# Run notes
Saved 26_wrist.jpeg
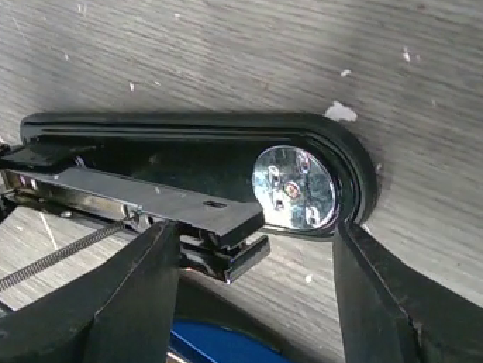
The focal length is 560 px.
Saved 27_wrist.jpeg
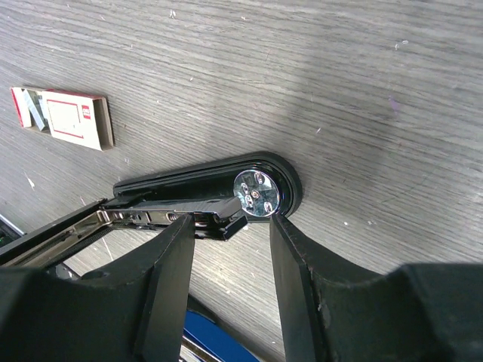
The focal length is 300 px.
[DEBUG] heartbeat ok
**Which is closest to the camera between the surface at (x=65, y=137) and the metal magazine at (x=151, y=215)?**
The metal magazine at (x=151, y=215).

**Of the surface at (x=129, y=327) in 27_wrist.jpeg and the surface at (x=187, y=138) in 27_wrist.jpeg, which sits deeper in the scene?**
The surface at (x=187, y=138) in 27_wrist.jpeg.

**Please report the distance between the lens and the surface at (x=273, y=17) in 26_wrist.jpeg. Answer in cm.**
Roughly 16.2 cm.

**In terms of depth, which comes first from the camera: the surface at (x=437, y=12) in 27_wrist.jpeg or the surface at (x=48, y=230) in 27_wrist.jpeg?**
The surface at (x=437, y=12) in 27_wrist.jpeg.

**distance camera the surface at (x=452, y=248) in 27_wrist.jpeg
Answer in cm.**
Roughly 13.3 cm.

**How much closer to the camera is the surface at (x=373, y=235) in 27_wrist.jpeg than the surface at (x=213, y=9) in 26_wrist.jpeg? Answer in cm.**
2.3 cm.

